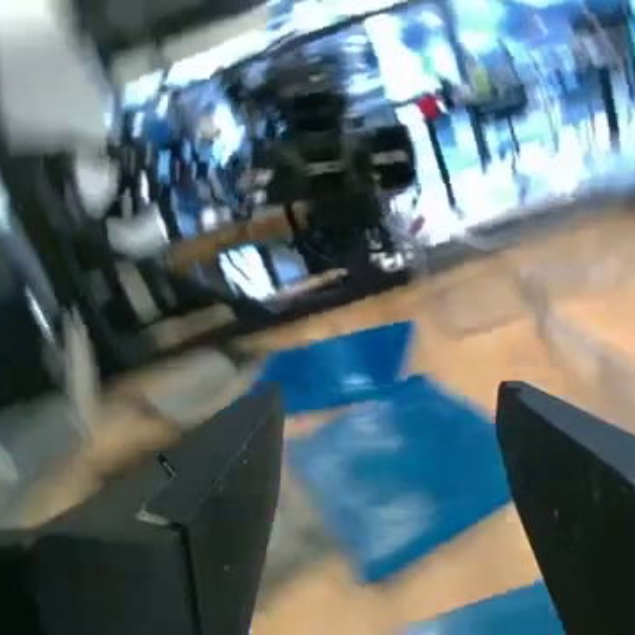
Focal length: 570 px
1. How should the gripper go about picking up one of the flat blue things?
Grip it gently by an edge
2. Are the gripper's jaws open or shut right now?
Open
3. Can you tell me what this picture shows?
A blurry, tilted view between two dark gripper jaws shows flat blue items on a tan surface, with dark equipment and bright windows behind.
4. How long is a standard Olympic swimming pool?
50 metres
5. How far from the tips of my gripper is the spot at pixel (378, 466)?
About 31.6 cm.
